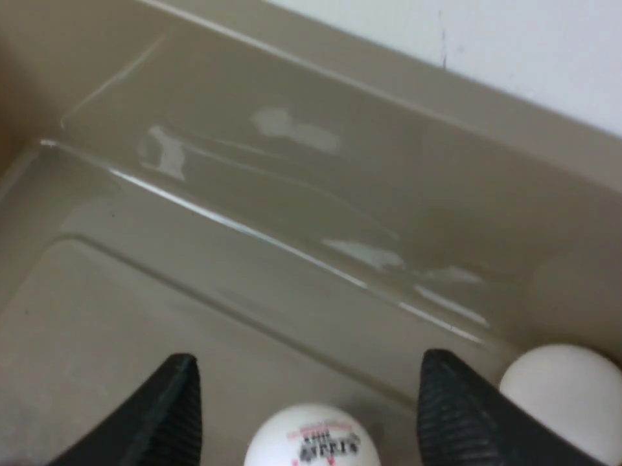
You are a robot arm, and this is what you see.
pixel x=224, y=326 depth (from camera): 212 mm
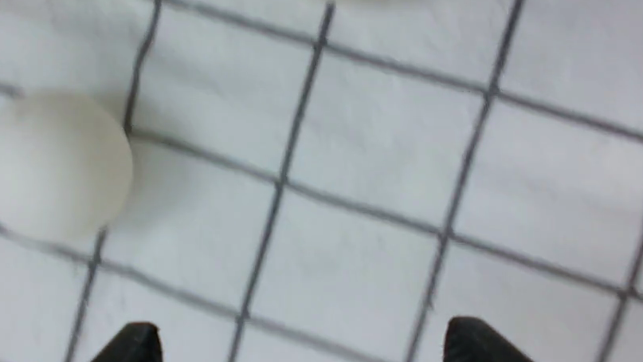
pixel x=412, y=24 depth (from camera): 204 mm
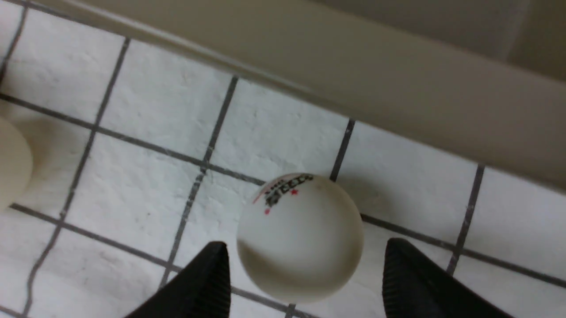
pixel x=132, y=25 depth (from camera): 65 mm
